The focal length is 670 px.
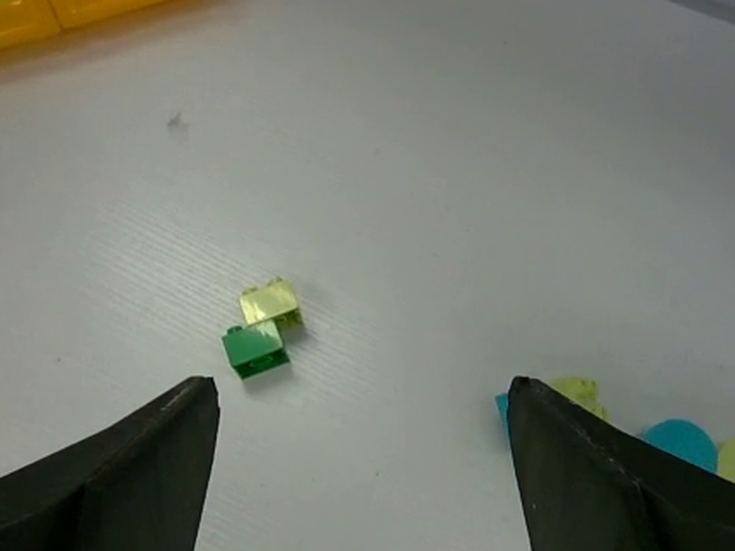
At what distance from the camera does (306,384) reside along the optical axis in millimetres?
398

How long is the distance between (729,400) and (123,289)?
37.4cm

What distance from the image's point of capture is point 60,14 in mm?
461

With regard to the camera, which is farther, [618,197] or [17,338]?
[618,197]

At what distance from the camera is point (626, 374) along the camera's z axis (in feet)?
1.315

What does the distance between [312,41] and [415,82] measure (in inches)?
3.24

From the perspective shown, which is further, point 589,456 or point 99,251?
point 99,251

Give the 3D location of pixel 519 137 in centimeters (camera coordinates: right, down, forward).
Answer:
(10.3, -9.4, 46.3)

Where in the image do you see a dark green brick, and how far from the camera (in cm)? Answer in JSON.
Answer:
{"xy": [256, 347], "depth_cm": 37.4}

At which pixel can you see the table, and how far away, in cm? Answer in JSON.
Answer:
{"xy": [502, 147], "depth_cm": 46.0}

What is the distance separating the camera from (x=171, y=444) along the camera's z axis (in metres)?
0.116

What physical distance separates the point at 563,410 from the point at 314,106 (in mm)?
389

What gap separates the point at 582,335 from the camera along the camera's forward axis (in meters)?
0.410

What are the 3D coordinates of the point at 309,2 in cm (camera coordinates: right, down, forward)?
(-4.4, -20.4, 50.8)

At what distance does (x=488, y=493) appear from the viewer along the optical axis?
37.4 cm

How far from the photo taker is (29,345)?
1.333 feet

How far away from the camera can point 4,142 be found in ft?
1.515

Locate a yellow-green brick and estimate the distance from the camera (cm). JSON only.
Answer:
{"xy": [273, 302], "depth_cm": 38.5}

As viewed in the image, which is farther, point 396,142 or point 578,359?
point 396,142

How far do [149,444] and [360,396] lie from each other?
295 millimetres
